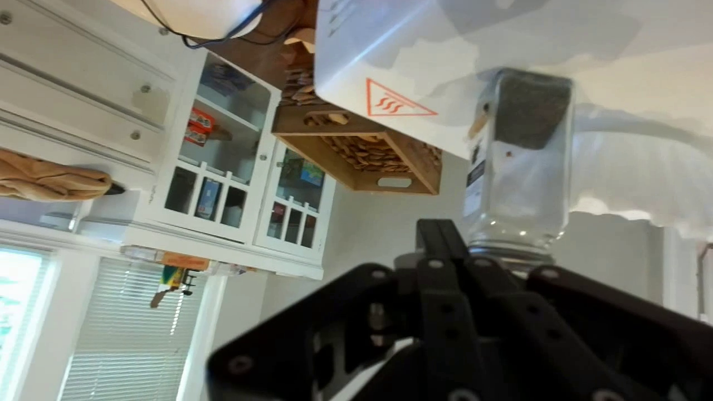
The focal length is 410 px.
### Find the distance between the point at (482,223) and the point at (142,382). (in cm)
221.1 cm

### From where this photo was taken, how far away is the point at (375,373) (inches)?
3.4 in

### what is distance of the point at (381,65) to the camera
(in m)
0.233 m

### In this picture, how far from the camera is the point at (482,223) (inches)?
7.4 in

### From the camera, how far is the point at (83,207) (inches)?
68.8 in

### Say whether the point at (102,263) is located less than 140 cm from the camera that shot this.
nope

